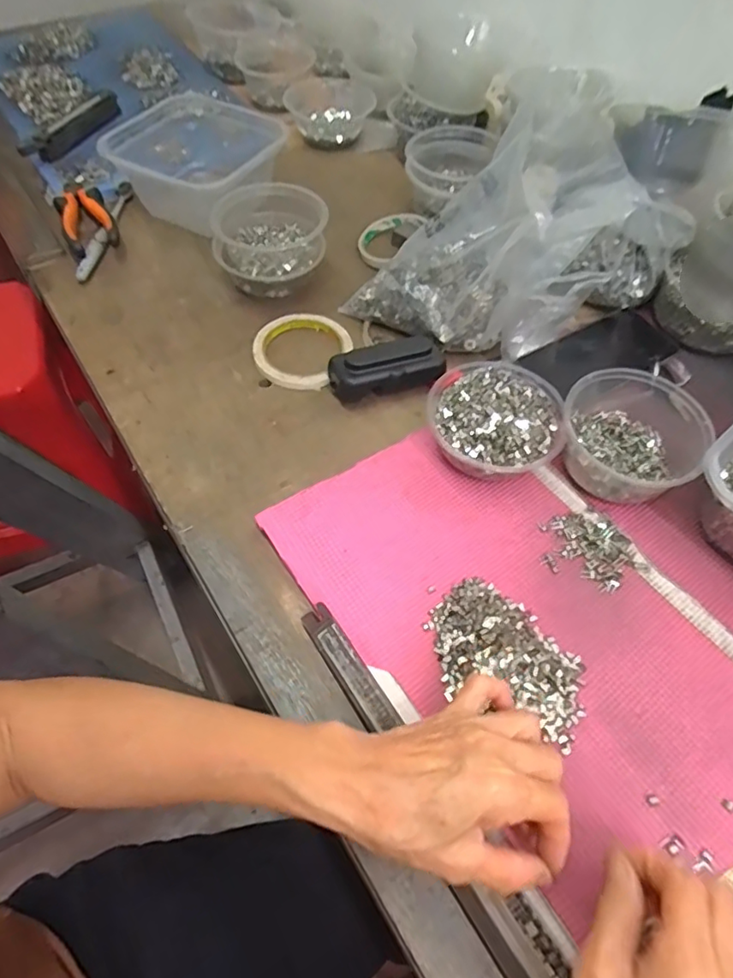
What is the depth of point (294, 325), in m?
0.57
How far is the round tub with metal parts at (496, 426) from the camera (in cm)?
49.0
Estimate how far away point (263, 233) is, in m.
0.57
